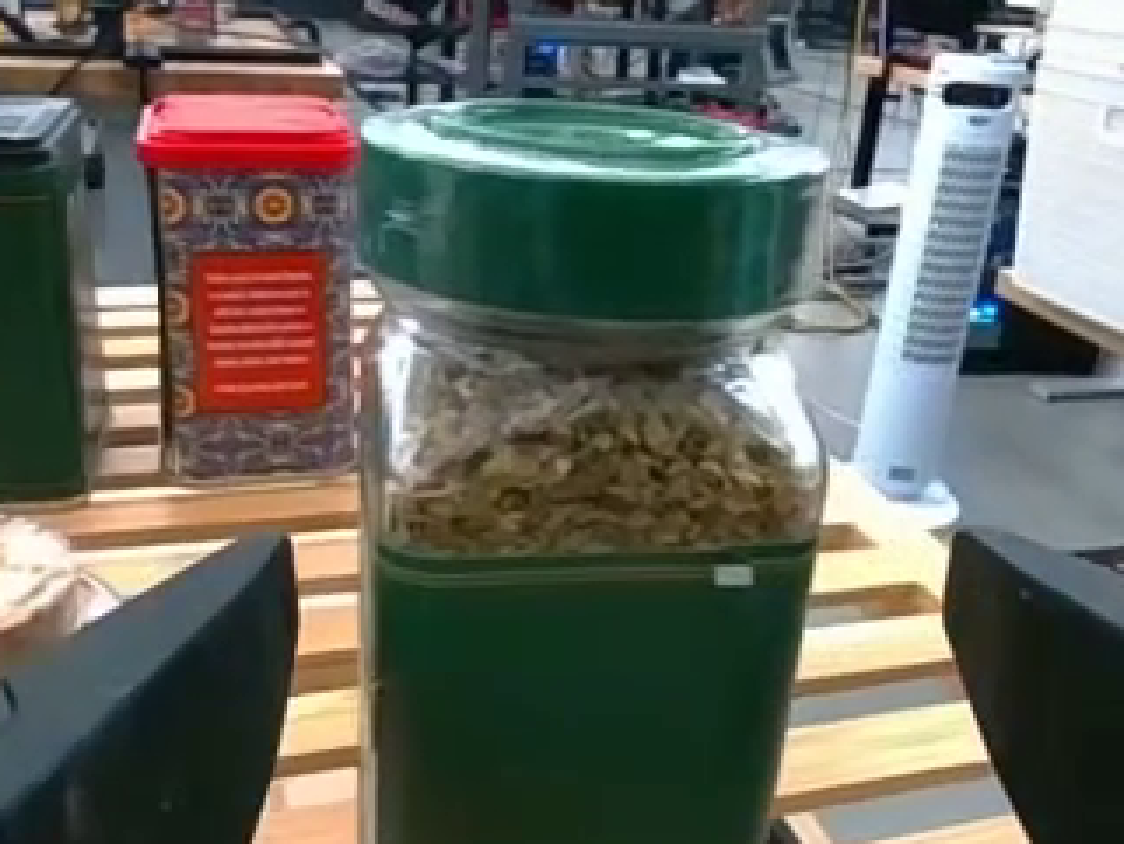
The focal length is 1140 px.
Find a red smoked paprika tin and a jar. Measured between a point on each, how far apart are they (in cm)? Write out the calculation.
Red smoked paprika tin: pixel (246, 155), depth ≈ 23.8 cm
Jar: pixel (586, 232), depth ≈ 9.3 cm
Gap across the image ≈ 7.3 cm
Depth gap = 23.8 − 9.3 = 14.5 cm
Distance = √(gap across the image² + depth gap²) = √(7.3² + 14.5²) = 16.2 cm
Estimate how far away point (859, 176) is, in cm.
391.9
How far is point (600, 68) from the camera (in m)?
4.479
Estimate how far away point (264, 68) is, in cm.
205.5
